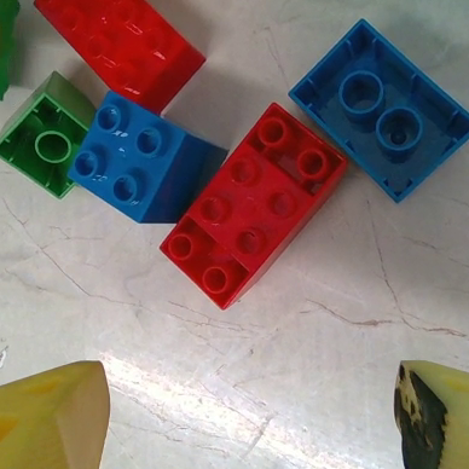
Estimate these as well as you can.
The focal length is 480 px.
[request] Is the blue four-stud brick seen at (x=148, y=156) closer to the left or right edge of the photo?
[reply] left
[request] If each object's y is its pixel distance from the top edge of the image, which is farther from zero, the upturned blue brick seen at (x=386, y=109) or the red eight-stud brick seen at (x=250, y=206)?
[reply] the red eight-stud brick
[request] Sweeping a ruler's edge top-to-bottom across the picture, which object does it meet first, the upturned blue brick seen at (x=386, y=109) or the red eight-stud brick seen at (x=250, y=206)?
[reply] the upturned blue brick
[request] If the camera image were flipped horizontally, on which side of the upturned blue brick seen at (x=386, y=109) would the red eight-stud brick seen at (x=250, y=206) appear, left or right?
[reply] right
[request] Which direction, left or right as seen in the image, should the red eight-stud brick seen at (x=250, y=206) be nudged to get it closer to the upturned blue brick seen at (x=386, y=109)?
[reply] right
